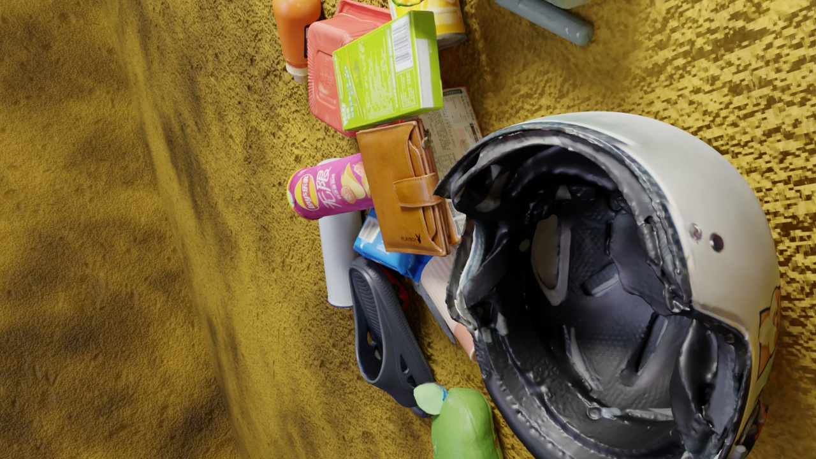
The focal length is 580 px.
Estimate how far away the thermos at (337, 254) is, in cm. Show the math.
Edge pixels: (339, 213), (339, 308)
True size across the line of sight ~ 14.3 cm
Apparent size = 308 - 213 = 95 px
Depth = focal length * true size / apparent size = 580 * 14.3 / 95 = 87.3 cm
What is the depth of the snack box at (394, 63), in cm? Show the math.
Edge pixels: (389, 21), (402, 119)
True size across the line of sight ~ 9.6 cm
Apparent size = sqrt((402 - 389)**2 + (119 - 21)**2) = 99 px
Depth = focal length * true size / apparent size = 580 * 9.6 / 99 = 56.2 cm
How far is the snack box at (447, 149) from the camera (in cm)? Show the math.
Edge pixels: (420, 114), (462, 233)
True size across the line of sight ~ 12.7 cm
Apparent size = sqrt((462 - 420)**2 + (233 - 114)**2) = 126 px
Depth = focal length * true size / apparent size = 580 * 12.7 / 126 = 58.5 cm
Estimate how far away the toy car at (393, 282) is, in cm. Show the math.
Edge pixels: (375, 262), (404, 310)
True size across the line of sight ~ 8.2 cm
Apparent size = sqrt((404 - 375)**2 + (310 - 262)**2) = 56 px
Depth = focal length * true size / apparent size = 580 * 8.2 / 56 = 84.9 cm
